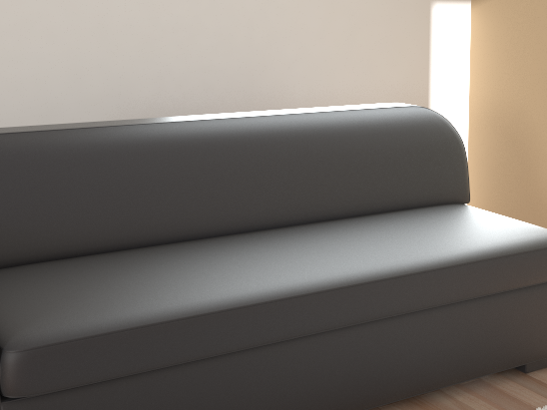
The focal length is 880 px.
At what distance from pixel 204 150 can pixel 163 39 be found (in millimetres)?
1040

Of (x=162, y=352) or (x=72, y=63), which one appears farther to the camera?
(x=72, y=63)

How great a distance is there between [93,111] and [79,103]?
0.24ft

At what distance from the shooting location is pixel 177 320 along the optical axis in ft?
7.72

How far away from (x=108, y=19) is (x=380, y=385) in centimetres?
196

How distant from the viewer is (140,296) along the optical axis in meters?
2.44

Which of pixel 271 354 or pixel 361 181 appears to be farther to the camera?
pixel 361 181

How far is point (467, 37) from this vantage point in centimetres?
484

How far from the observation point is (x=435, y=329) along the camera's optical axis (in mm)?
2860

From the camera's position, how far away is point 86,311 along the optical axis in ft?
7.66

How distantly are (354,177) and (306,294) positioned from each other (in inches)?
34.7

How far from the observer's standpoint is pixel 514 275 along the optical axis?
296cm

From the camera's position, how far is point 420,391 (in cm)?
289

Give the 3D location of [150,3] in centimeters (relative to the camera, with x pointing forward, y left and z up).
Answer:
(384, 55, 89)

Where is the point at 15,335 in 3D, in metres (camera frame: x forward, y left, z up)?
(2.20, 0.62, -0.31)

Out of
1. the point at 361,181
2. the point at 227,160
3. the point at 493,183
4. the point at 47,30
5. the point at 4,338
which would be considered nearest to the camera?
the point at 4,338

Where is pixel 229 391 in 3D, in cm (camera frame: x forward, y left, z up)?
(250, 12, -49)

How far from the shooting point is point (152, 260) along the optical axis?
275cm

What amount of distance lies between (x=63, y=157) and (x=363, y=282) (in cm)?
102

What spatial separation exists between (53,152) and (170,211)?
43 cm

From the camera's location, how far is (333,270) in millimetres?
2688

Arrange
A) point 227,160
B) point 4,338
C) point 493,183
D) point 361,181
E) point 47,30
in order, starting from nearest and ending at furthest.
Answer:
point 4,338
point 227,160
point 361,181
point 47,30
point 493,183

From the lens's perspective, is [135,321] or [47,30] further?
[47,30]
